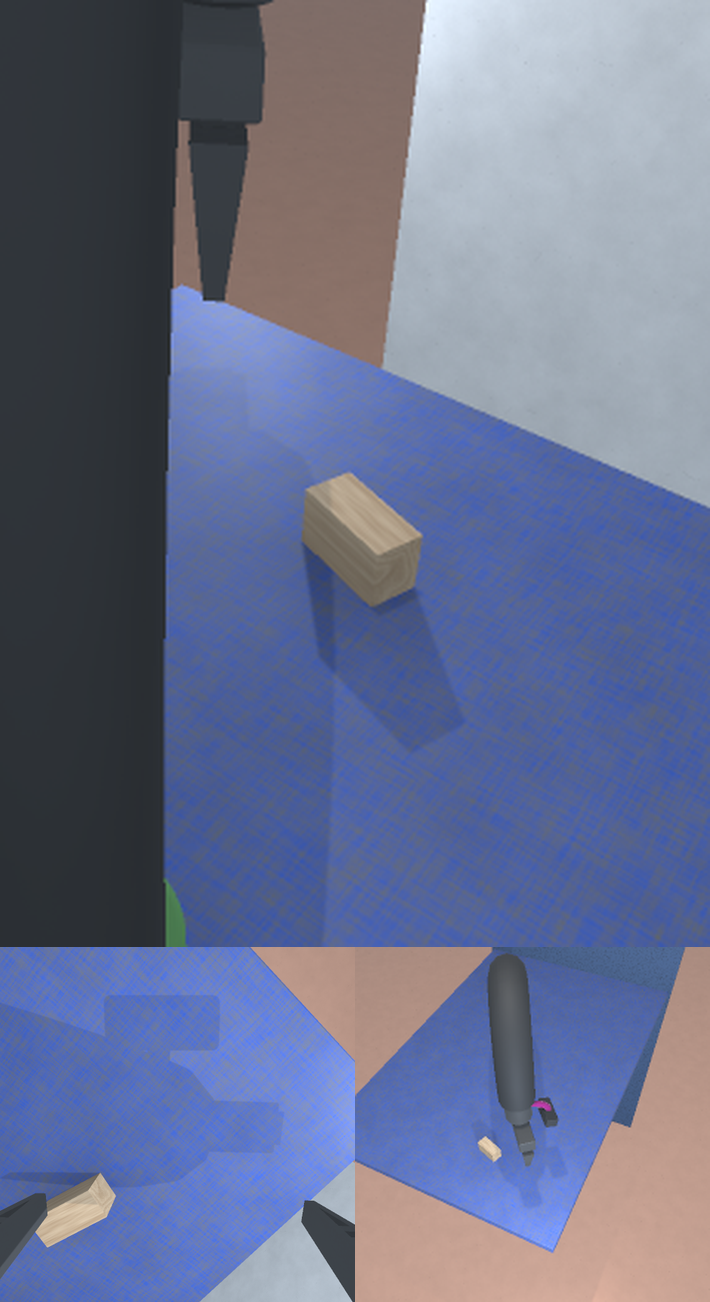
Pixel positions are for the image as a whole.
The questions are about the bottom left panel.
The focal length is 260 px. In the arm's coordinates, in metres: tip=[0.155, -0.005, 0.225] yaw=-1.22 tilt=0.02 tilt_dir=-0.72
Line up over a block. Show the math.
Block: pixel (76, 1209)
Spot straight below the gripper: (176, 1125)
Offset right in the image ≈ -0.083 m
Offset up in the image ≈ -0.067 m
Image right, in the arm's axes = (cos(yaw), sin(yaw)) = (cos(-1.22), sin(-1.22)) = (0.344, -0.939)
Image up, in the arm's axes = (-sin(yaw), cos(yaw)) = (0.939, 0.344)
Move = offset right * image right + offset up * image up = -0.083 * (0.344, -0.939) + (-0.067) * (0.939, 0.344) = (-0.091, 0.055) m
New position = tip + move = (0.155, -0.005) + (-0.091, 0.055) = (0.064, 0.050) m
Length of the move = sqrt((-0.091)^2 + 0.055^2) = 0.106 m
Lined up before moving (within 0.02 m)? 0.106 >= 0.02, so no
